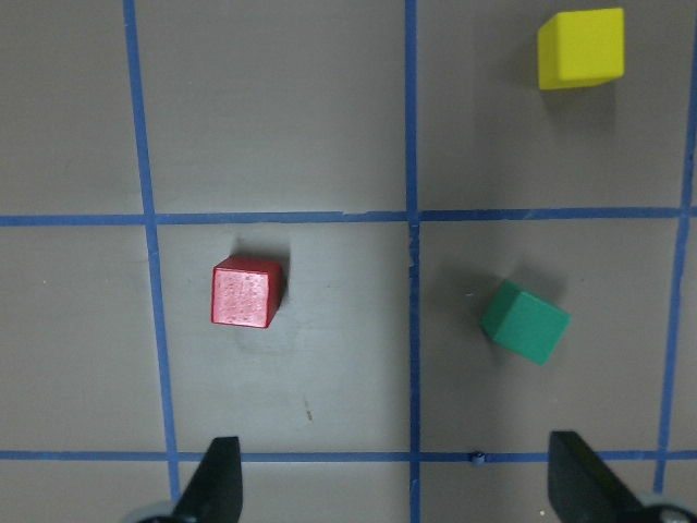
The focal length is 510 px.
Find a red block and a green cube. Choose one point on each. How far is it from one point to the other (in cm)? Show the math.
Red block: at (247, 283), depth ≈ 42.8 cm
Green cube: at (521, 321), depth ≈ 42.7 cm
Difference across the image ≈ 23.1 cm
Depth difference = 42.8 - 42.7 = 0.1 cm
Total distance = √(difference across the image² + depth difference²) = √(23.1² + 0.1²) = 23.1 cm
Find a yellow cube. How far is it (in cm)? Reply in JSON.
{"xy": [579, 43], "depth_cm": 38.4}
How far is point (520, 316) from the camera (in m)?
0.426
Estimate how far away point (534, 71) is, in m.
0.426
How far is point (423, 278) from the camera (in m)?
0.471
